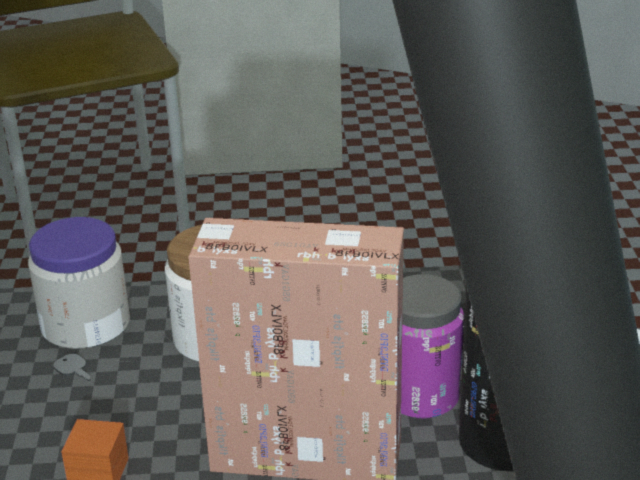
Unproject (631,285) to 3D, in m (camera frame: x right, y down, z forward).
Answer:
(0.728, 0.106, 2.724)

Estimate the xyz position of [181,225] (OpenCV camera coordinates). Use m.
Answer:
(-0.352, -0.037, 2.958)

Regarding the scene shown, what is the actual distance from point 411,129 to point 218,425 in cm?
260.4

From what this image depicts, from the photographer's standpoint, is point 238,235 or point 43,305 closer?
point 238,235

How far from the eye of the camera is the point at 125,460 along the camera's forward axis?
940mm

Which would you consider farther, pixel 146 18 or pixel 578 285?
pixel 146 18

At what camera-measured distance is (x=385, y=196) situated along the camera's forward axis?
310.9 centimetres

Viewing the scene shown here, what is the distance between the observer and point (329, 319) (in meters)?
0.837

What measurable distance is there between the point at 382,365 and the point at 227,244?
0.144 metres

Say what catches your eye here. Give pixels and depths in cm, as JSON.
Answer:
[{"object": "jar", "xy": [78, 282], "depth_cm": 103.1}, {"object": "block", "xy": [95, 451], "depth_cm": 90.0}]

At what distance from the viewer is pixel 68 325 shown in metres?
1.055

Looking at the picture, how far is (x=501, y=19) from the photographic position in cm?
44.0

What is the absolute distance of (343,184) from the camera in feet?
10.401

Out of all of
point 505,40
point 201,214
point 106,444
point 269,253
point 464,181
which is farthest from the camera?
point 201,214

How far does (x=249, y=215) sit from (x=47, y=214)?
21.09 inches

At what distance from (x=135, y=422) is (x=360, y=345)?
0.246 metres

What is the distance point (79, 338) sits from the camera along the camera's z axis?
1.062 m

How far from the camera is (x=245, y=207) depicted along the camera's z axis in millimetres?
3078
